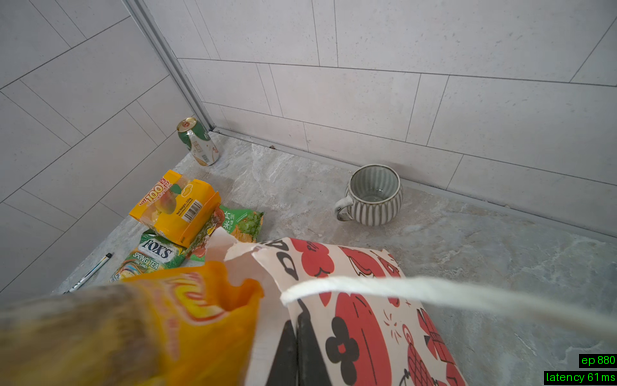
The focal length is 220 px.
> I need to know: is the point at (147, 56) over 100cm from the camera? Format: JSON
{"result": false}
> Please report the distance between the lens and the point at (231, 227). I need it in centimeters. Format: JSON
{"result_cm": 44.7}
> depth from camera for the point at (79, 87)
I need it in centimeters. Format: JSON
{"result_cm": 49.4}
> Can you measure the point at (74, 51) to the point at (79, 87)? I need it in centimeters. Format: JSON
{"result_cm": 6.7}
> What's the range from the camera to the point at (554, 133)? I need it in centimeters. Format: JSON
{"result_cm": 29.4}
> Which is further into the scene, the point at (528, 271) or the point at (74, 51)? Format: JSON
{"result": "point at (74, 51)"}
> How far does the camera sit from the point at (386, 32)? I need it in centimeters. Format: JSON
{"result_cm": 31.1}
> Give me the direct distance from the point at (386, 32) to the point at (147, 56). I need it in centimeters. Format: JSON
{"result_cm": 60.6}
